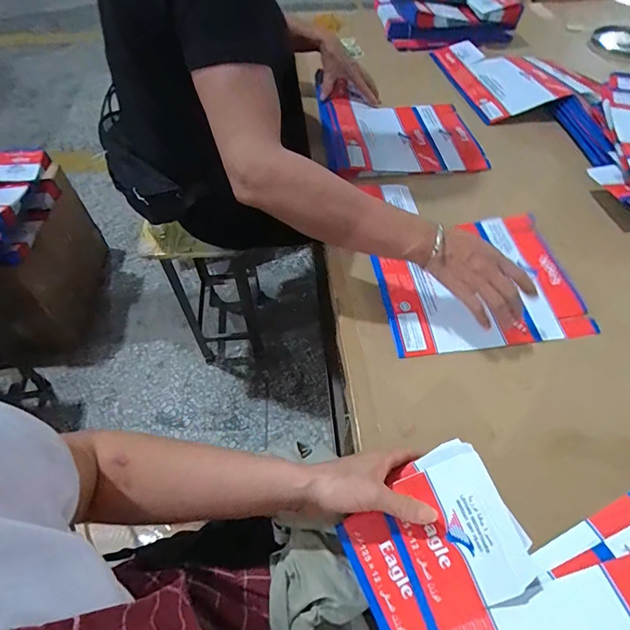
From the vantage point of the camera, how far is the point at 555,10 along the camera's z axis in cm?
117.5

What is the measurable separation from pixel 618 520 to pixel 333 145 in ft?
2.358

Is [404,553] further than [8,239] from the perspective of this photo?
No

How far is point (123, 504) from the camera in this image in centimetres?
36.6

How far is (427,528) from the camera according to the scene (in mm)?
389

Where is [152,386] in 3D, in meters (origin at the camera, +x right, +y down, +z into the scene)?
(-0.498, 0.217, 1.266)

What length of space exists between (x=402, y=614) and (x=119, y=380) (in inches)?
44.54

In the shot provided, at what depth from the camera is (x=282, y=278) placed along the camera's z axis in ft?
5.291

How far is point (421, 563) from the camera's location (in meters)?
0.381

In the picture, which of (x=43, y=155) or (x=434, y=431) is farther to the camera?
(x=43, y=155)

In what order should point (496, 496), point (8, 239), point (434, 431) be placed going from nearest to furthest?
point (496, 496), point (434, 431), point (8, 239)

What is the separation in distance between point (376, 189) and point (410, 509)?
22.12 inches

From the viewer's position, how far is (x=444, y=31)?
3.491ft

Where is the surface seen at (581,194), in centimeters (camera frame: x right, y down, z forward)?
(48.6, -22.1, 73.1)

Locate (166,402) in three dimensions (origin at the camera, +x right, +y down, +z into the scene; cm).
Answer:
(-45.0, 26.4, 125.5)

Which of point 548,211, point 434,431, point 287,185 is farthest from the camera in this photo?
point 548,211

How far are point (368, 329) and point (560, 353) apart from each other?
0.862 feet

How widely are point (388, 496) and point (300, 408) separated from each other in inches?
35.73

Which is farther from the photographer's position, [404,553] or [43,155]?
[43,155]

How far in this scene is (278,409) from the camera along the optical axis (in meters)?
1.252

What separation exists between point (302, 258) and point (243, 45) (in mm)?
969

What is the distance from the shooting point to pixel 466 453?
403 millimetres

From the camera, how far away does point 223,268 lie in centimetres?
144.6
